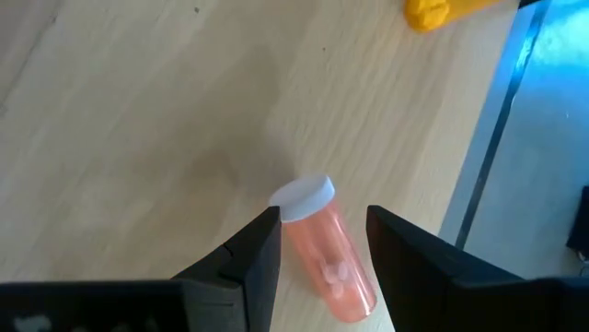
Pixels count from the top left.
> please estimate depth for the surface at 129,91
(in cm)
Somewhere near 10.5 cm.
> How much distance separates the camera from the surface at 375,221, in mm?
Roughly 95 mm from the viewpoint.
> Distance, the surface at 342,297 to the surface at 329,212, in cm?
Somewhere around 4.0 cm.
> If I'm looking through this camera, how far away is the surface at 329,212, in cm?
I'd estimate 12.6 cm.
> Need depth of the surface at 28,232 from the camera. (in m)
0.097 m from the camera.
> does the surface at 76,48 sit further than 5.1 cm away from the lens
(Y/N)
Y
